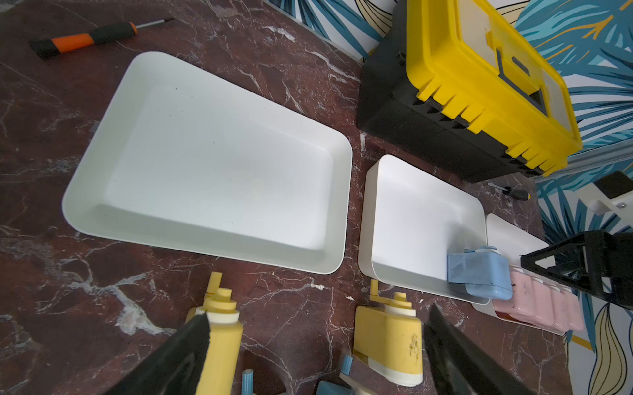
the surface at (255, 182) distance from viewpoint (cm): 29.1
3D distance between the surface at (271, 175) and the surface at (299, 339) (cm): 19.9
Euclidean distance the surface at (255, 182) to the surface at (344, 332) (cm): 22.4
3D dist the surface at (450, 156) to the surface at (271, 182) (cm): 34.4
